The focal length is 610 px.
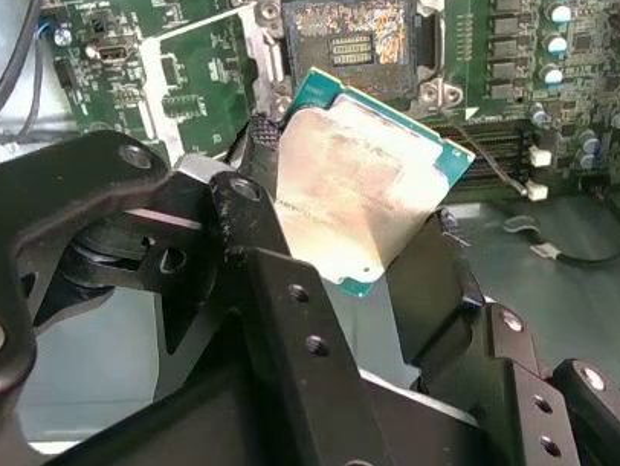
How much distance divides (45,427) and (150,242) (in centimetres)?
16.3

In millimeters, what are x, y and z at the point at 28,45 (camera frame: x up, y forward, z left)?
(79, 252, 119)

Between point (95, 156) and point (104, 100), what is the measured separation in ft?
0.72

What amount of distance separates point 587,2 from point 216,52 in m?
0.17

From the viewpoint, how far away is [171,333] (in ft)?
0.34

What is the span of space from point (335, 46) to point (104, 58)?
105 millimetres

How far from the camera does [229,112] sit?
302 mm

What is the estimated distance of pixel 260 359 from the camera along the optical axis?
0.254ft

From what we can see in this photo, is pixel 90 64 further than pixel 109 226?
Yes

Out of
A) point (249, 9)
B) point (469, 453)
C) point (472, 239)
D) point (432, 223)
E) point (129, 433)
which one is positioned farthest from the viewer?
point (472, 239)

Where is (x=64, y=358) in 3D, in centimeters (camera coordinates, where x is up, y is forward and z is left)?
(-5.6, 27.0, 11.0)

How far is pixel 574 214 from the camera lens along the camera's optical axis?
0.31 metres

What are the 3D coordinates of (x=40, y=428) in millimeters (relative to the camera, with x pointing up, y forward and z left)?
(-75, 230, 103)

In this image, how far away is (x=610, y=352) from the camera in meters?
0.24

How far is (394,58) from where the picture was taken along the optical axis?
27.9cm

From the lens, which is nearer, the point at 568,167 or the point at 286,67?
the point at 286,67

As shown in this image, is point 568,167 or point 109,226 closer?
point 109,226

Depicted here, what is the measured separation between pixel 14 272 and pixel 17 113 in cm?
28.9

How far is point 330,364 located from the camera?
0.252 ft

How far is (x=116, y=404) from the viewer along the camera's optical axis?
0.24m

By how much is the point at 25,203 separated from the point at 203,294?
0.120 feet

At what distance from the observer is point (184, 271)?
11.0cm

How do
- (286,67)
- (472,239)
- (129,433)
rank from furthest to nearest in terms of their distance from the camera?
(472,239)
(286,67)
(129,433)
